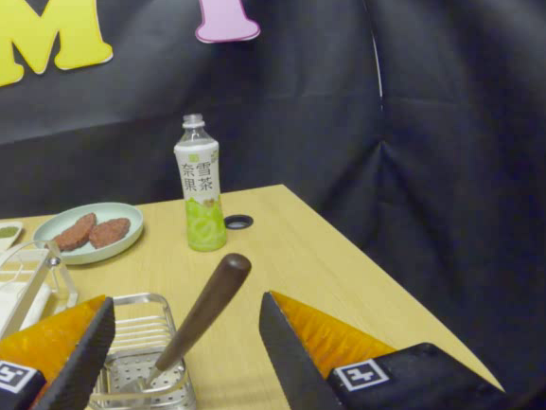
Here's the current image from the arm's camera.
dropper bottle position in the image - Not in this picture.
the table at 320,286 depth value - 0.336 m.
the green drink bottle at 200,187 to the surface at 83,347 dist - 0.309 m.
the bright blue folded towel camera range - No bright blue folded towel in this image.
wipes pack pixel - Not found.
